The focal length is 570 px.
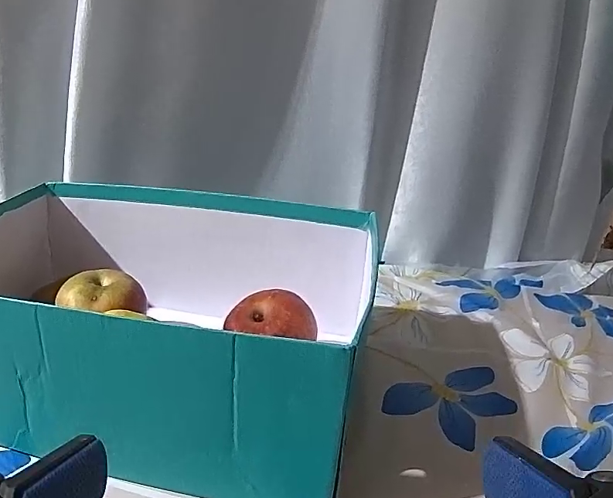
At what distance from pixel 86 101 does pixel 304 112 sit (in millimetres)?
213

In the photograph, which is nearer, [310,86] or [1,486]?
[1,486]

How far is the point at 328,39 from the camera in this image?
0.54m

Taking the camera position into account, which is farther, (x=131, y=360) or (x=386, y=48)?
(x=386, y=48)

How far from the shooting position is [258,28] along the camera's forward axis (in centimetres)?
53.0

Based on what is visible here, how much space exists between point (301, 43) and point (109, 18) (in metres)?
0.18

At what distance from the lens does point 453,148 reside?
573 millimetres

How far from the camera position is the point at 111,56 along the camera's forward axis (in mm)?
501

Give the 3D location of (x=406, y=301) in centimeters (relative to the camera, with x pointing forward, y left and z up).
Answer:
(53.8, -9.5, -4.9)

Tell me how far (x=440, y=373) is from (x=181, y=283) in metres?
0.22

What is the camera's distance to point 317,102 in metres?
0.56

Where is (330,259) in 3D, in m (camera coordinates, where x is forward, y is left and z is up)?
(0.451, -0.019, -0.008)

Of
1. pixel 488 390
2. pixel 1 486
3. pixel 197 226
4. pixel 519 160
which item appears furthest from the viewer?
pixel 519 160

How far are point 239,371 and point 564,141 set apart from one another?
0.47 m

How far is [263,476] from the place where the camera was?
0.28 metres

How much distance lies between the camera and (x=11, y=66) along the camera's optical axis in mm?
496

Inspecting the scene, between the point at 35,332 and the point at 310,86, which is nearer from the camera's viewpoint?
the point at 35,332

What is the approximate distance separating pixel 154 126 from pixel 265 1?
0.16 m

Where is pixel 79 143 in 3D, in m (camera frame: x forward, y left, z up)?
(0.526, 0.219, 0.106)

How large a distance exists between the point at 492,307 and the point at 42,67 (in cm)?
49.9

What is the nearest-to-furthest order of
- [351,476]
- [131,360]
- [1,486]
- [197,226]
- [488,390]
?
[1,486]
[131,360]
[351,476]
[488,390]
[197,226]

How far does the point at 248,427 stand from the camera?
270 millimetres

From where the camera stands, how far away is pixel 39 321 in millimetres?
264
